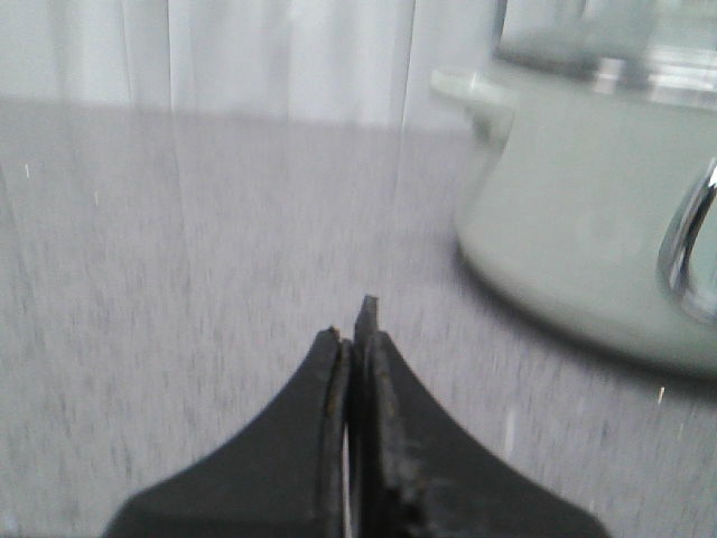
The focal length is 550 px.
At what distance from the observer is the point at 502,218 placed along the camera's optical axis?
30.7 cm

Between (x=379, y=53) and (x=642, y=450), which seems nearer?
(x=642, y=450)

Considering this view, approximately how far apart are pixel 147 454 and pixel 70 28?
0.68 metres

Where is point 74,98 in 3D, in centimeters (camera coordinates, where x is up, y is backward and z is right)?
(19.8, -75.3, -38.7)

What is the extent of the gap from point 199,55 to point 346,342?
2.278 feet

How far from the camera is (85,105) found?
29.89 inches

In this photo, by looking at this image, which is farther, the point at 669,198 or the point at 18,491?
the point at 669,198

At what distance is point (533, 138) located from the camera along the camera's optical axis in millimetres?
283

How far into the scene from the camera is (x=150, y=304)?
1.027 feet

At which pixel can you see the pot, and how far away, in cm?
(594, 213), 26.4 cm

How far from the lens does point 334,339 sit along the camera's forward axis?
0.12m

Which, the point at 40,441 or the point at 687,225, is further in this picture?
the point at 687,225

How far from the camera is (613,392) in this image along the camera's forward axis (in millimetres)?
272

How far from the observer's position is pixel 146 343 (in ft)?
0.92

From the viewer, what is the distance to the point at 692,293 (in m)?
0.25

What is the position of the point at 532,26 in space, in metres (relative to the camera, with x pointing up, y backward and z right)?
(0.280, -0.712, 0.223)

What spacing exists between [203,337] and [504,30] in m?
0.60

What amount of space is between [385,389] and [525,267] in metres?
0.22
